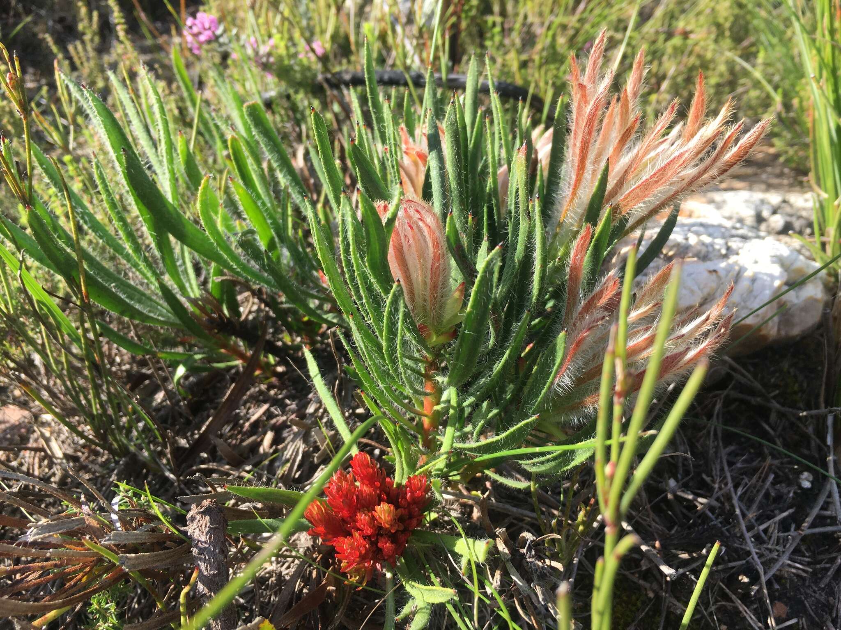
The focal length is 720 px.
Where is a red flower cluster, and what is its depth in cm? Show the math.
Location: (368, 517)
Edge pixels: (336, 555), (416, 475)
Size in the image = √((416 - 336)² + (555 - 475)²) = 113 px
Actual size ≈ 7.1 cm
Depth = focal length × actual size / size in the image = 720 × 7.1 / 113 = 45.2 cm
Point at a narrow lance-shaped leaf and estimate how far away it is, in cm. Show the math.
Location: (474, 323)
Edge pixels: (455, 386), (495, 248)
Size in the image = √((495 - 455)² + (386 - 248)²) = 144 px
Actual size ≈ 8.3 cm
Depth = focal length × actual size / size in the image = 720 × 8.3 / 144 = 41.5 cm
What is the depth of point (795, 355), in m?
0.639
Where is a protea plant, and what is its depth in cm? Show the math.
Location: (511, 259)
Edge pixels: (360, 383), (703, 94)
Size in the image = √((703 - 360)² + (383 - 94)²) = 449 px
Actual size ≈ 27.7 cm
Depth = focal length × actual size / size in the image = 720 × 27.7 / 449 = 44.4 cm
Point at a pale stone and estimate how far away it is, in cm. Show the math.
Location: (747, 275)
Edge pixels: (646, 229), (820, 315)
Size in the image = √((820 - 646)² + (315 - 229)²) = 194 px
Actual size ≈ 17.2 cm
Depth = focal length × actual size / size in the image = 720 × 17.2 / 194 = 63.8 cm
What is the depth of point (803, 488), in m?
0.559
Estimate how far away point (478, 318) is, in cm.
41.4
